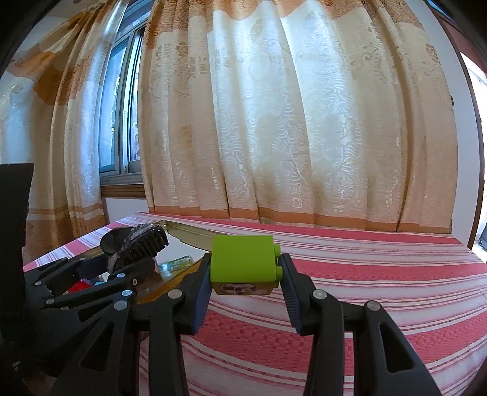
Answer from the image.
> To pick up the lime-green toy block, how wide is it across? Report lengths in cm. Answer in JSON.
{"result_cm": 3.8}
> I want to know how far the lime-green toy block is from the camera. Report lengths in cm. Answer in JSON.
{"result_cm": 10.3}
